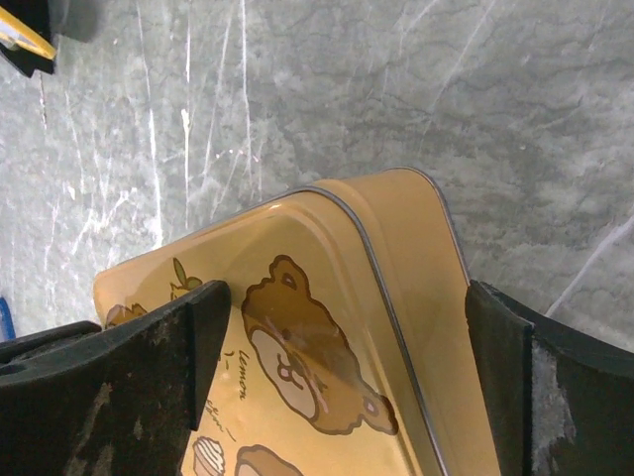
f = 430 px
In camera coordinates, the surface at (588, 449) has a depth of 2.7 inches.
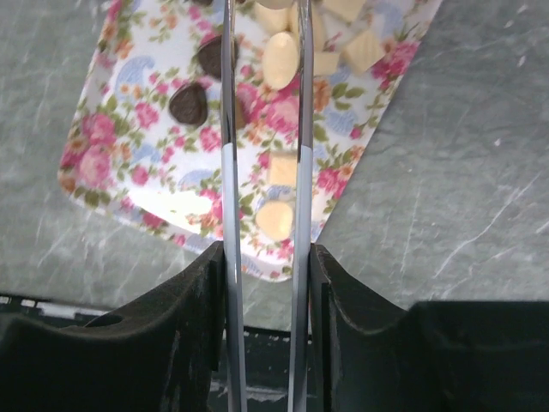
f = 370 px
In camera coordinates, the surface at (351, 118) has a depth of 11.9 inches.
